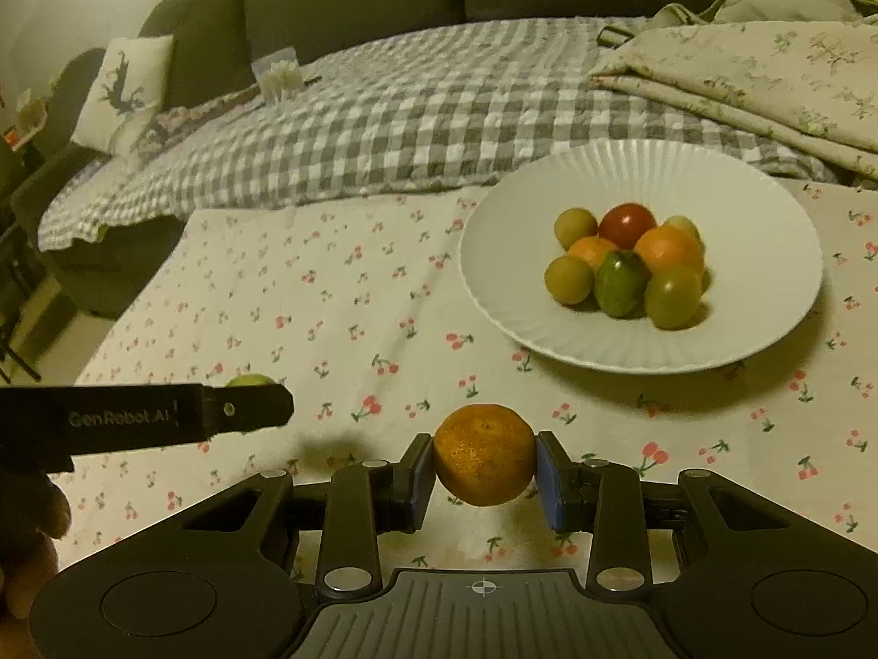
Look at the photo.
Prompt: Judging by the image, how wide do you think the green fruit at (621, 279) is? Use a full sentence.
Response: The true width of the green fruit at (621, 279) is 2.6 cm.

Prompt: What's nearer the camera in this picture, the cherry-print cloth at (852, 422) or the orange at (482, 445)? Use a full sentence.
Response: Measured from the camera, the closer of the cherry-print cloth at (852, 422) and the orange at (482, 445) is the orange.

